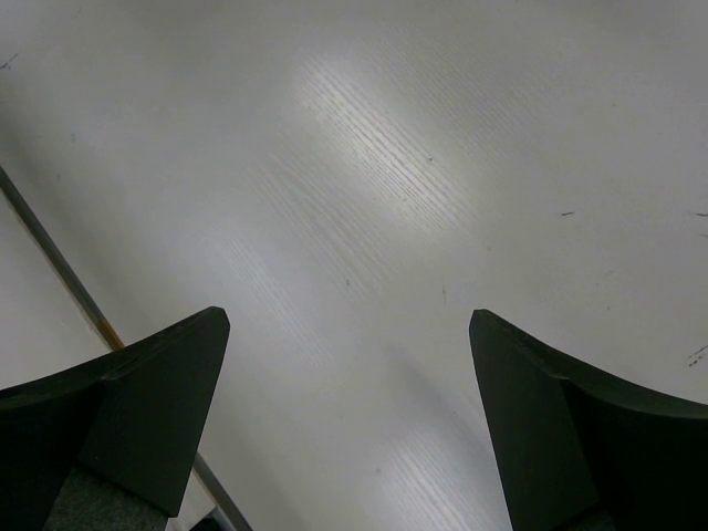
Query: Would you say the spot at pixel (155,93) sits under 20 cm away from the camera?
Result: No
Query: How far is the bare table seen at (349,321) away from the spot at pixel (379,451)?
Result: The spot at pixel (379,451) lies at a distance from the bare table seen at (349,321) of about 9.8 cm.
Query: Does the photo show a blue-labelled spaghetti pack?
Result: No
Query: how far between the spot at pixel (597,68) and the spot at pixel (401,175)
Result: The estimated distance from the spot at pixel (401,175) to the spot at pixel (597,68) is 14.8 cm.
